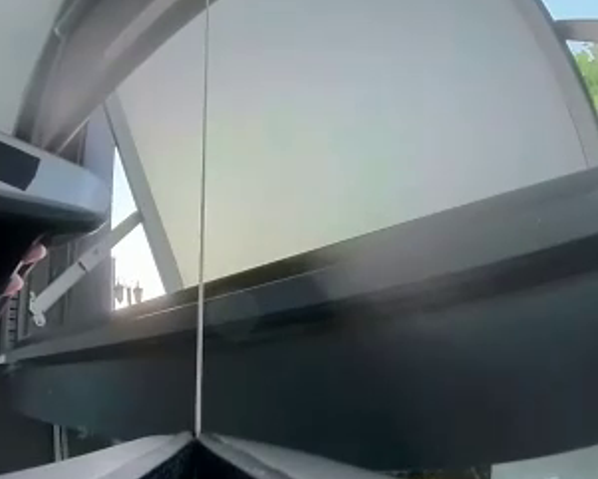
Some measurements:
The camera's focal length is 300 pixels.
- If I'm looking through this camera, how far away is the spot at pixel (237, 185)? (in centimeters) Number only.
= 54.5
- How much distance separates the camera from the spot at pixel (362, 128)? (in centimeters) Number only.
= 48.0
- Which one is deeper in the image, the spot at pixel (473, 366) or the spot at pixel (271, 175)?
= spot at pixel (271, 175)
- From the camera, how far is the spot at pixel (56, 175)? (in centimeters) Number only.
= 10.7
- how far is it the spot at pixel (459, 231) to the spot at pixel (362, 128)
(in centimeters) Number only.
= 40.0
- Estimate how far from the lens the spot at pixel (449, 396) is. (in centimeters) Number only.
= 11.2
